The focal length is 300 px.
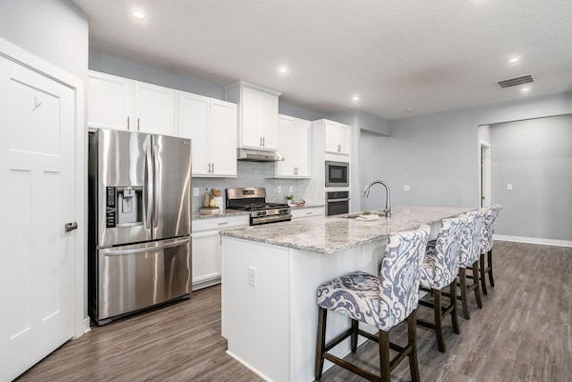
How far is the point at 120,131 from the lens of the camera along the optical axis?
269cm

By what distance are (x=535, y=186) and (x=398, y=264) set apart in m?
6.29

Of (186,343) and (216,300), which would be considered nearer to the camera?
(186,343)

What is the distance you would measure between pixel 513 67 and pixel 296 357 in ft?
13.5

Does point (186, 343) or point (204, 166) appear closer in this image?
point (186, 343)

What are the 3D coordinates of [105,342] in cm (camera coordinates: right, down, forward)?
(-140, 118, 231)

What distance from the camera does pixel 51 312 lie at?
2.13 meters

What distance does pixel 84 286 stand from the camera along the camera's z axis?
2.46 m

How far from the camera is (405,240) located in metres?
1.56

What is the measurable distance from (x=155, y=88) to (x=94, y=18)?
34.3 inches

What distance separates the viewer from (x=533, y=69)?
3.68m

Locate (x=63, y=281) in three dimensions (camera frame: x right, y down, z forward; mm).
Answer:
(-1681, 683, 2242)

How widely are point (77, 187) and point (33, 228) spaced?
1.58 feet

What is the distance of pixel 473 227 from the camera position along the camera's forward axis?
2.68 metres

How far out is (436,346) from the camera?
227 centimetres

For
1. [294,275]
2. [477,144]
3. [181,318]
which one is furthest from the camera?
[477,144]

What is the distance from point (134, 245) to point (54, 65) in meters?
1.58

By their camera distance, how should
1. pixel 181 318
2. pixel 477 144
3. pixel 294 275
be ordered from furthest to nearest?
pixel 477 144 → pixel 181 318 → pixel 294 275

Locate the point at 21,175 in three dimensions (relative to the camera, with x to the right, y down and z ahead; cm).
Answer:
(-170, -10, 190)

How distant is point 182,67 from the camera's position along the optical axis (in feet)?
11.8

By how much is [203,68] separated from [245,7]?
1.41 metres

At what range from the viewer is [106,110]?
116 inches

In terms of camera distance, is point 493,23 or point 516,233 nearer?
point 493,23
